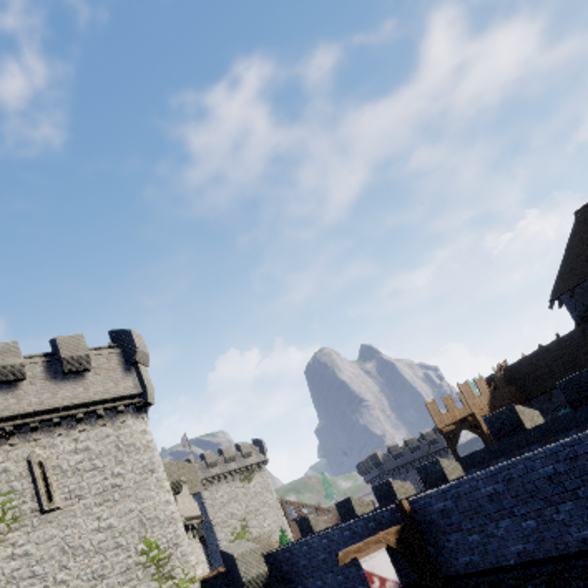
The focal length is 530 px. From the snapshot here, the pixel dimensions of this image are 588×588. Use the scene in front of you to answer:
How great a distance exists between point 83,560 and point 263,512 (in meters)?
43.2

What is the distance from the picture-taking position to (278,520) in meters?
60.4

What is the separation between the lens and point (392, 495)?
23042 millimetres

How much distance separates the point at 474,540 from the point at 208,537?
48441mm

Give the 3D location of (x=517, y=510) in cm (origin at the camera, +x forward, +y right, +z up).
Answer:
(1421, 607, -601)

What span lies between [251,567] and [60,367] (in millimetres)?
12734

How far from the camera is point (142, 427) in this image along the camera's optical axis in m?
24.7

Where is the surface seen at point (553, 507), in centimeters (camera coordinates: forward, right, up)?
(1349, 665, -558)

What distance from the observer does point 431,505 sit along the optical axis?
1634 centimetres

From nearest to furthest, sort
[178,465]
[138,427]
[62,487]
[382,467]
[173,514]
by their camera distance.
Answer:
1. [62,487]
2. [173,514]
3. [138,427]
4. [178,465]
5. [382,467]

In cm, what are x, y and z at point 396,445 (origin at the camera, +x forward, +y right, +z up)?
(6958, 1345, -2070)

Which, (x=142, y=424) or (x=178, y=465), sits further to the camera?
(x=178, y=465)

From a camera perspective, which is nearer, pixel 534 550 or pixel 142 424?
pixel 534 550

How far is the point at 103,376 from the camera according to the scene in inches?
978

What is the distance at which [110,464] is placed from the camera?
900 inches

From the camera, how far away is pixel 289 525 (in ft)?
211

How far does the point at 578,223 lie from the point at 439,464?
29.3 m

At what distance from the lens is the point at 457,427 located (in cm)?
3676

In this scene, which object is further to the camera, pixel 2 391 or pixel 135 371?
pixel 135 371

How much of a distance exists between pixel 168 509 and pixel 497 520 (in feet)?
48.5

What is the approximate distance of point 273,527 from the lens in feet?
195

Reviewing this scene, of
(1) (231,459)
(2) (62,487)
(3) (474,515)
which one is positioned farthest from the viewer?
(1) (231,459)

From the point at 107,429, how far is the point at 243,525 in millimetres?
39876
